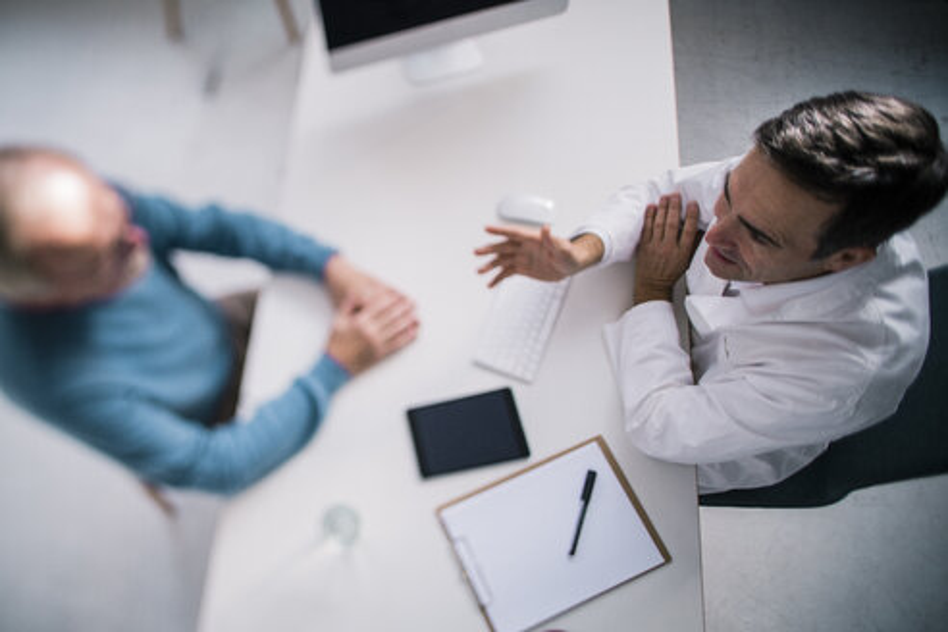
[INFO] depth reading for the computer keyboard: 5 ft
